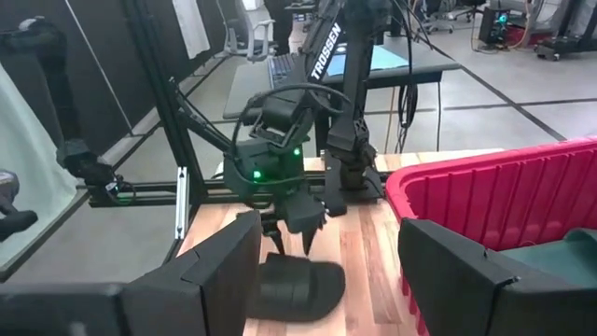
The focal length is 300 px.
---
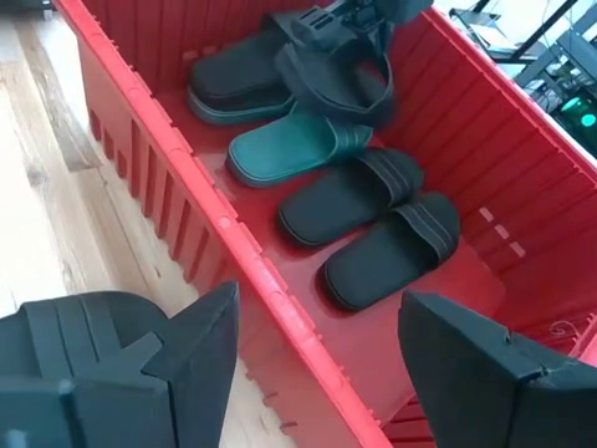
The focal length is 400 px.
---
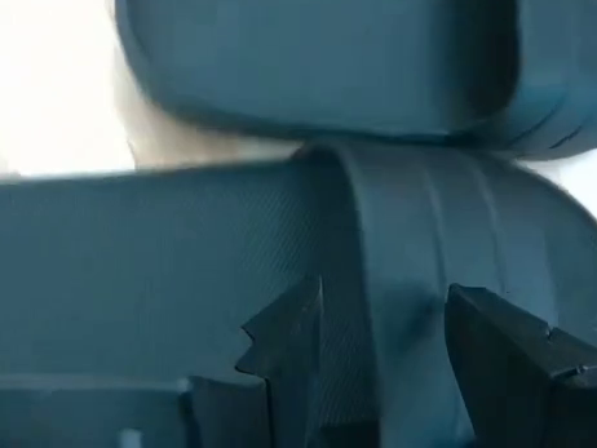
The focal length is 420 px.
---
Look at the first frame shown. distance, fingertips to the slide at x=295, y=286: 40 centimeters.
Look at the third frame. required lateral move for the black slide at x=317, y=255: Left.
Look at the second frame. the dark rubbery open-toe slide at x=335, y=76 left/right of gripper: Right.
